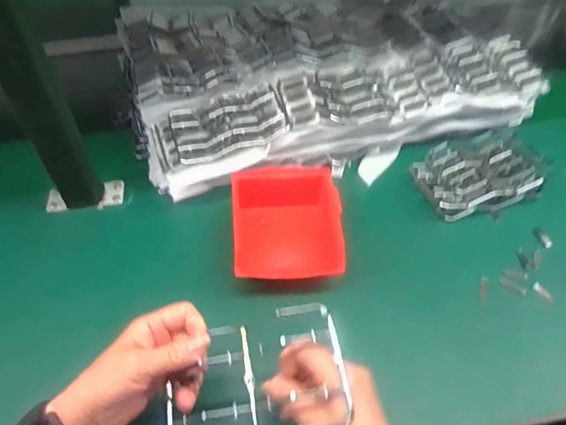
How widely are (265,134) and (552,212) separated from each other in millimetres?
398

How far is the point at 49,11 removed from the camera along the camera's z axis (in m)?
1.394

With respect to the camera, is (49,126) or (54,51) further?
(54,51)

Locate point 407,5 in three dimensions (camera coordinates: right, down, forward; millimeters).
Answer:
(245, -408, 852)

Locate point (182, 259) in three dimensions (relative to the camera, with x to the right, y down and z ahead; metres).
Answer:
(-0.160, 0.075, 0.656)

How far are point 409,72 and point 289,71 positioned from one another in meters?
0.182

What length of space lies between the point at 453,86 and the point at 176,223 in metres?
0.457

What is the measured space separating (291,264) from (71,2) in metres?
1.437

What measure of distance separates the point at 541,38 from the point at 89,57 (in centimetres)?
191.2

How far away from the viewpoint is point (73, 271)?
1.954ft

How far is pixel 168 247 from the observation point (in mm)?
649

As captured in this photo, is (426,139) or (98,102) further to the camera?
(98,102)

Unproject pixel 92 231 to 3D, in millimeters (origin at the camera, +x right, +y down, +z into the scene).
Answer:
(-279, 28, 602)

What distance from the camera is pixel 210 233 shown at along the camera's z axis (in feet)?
2.179

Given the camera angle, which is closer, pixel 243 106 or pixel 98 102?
pixel 243 106

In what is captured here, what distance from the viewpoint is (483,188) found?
578mm

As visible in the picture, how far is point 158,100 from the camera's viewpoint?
0.609 m

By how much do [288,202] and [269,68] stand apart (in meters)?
0.214

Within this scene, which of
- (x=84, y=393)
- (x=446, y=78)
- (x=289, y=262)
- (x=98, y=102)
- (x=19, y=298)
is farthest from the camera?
(x=98, y=102)

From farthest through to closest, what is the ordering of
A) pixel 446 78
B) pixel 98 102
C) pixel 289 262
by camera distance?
1. pixel 98 102
2. pixel 446 78
3. pixel 289 262

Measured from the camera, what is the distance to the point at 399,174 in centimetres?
61.7

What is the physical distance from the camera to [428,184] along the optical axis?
595 mm

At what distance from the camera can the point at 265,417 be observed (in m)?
0.399
